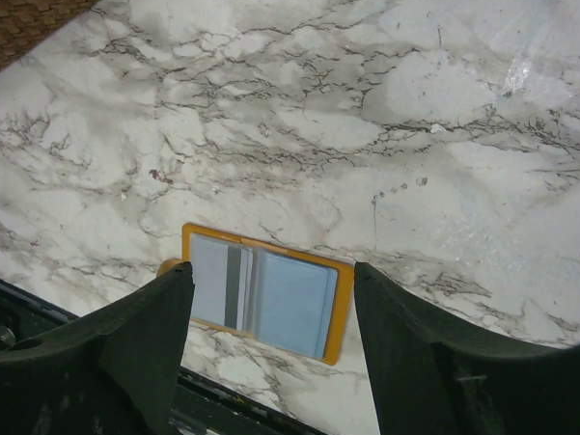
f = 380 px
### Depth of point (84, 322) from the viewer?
8.8 cm

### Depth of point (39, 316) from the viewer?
46.7 cm

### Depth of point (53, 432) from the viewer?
6.3 cm

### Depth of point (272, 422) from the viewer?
40.2 cm

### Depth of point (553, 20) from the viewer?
21.7 cm

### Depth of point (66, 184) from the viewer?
37.7 cm

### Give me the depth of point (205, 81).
29.4 cm

